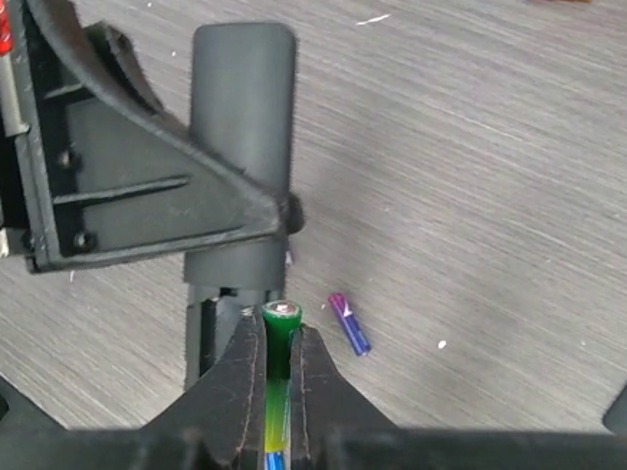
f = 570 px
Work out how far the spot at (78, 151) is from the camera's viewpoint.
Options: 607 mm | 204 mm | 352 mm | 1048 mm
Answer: 204 mm
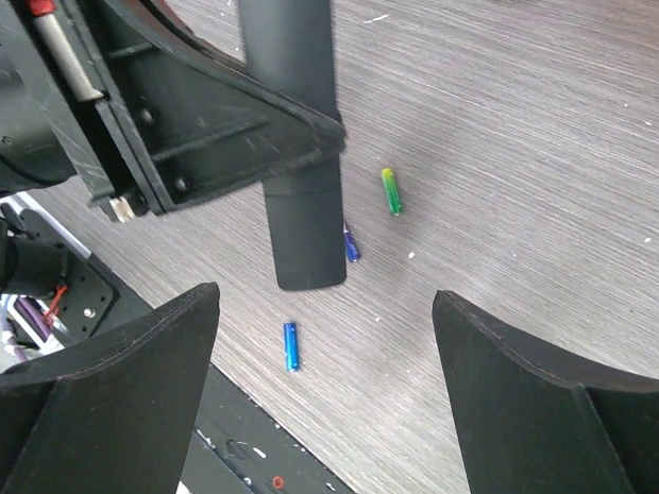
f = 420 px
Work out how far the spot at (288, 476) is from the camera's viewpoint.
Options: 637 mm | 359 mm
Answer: 359 mm
